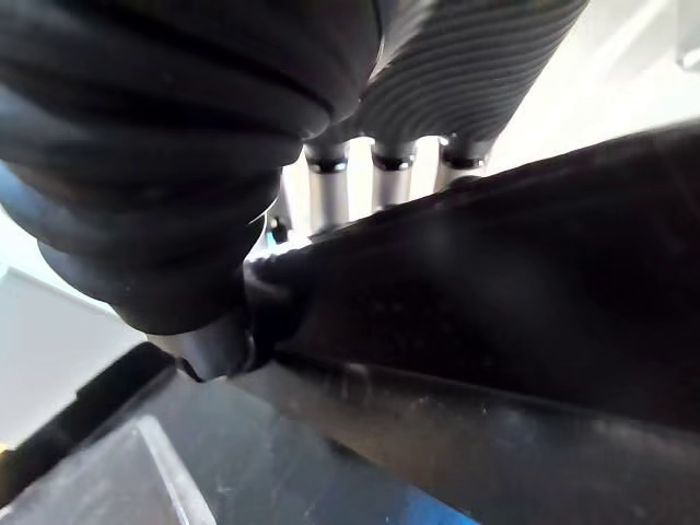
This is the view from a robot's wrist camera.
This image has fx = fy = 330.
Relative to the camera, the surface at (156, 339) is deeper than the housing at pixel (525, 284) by four centimetres.
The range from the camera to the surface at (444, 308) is five centimetres.
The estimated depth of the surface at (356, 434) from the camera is eight centimetres.
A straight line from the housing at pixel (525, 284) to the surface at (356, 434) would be six centimetres long.
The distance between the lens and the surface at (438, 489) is seven centimetres.
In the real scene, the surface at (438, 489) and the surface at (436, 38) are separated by ten centimetres, point to point.
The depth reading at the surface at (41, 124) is four centimetres.
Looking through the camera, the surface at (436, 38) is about seven centimetres away.
